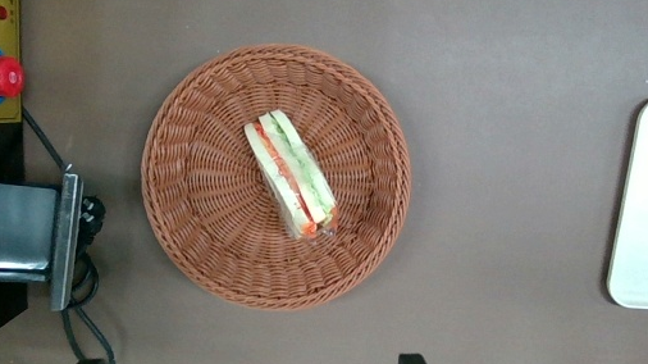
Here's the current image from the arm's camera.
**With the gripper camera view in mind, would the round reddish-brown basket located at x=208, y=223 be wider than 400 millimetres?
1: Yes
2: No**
2: No

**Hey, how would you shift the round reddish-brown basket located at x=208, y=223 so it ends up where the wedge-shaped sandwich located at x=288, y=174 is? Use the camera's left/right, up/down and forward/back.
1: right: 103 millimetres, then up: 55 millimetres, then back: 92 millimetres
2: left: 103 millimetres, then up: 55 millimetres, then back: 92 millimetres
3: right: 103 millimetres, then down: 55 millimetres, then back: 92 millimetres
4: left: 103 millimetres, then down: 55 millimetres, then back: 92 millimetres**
1: right: 103 millimetres, then up: 55 millimetres, then back: 92 millimetres

